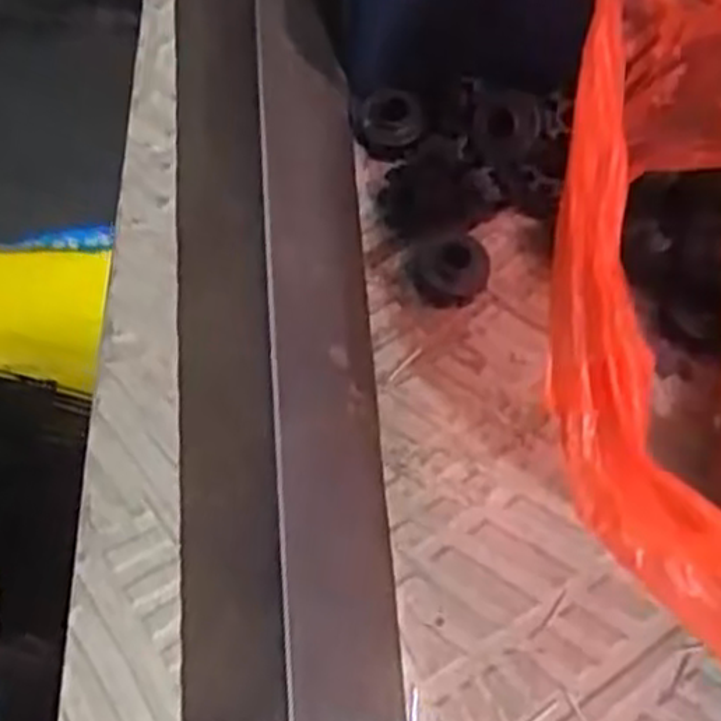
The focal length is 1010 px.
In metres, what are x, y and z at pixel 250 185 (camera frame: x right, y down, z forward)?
(-0.028, -0.045, 0.257)

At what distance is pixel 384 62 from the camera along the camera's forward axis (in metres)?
0.297

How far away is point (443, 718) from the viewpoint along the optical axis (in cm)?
23.2

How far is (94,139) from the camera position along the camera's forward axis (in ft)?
4.663

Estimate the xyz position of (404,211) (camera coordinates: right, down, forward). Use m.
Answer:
(0.012, -0.041, 0.278)

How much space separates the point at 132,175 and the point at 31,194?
1.249 m

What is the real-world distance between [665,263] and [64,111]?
131.5cm

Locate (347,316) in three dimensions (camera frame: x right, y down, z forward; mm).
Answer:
(-4, -11, 261)

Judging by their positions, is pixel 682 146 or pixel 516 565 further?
pixel 516 565

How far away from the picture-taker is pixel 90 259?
1.130 metres

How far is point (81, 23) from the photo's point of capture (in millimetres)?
1435

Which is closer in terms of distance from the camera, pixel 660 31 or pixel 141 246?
pixel 660 31

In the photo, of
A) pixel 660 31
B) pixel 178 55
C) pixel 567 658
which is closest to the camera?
pixel 660 31

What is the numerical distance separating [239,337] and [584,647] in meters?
0.109

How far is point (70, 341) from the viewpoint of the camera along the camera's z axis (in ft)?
3.649

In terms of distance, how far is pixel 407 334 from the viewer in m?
0.267

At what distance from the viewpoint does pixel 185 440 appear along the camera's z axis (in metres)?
0.250

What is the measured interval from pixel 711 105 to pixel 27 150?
1.396 metres

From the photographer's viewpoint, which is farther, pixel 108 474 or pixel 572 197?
pixel 108 474

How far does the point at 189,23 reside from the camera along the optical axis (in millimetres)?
303

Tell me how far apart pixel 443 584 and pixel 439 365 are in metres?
0.056

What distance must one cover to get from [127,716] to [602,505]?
118 mm

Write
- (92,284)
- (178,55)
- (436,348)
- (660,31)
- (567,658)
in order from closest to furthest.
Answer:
1. (660,31)
2. (567,658)
3. (436,348)
4. (178,55)
5. (92,284)
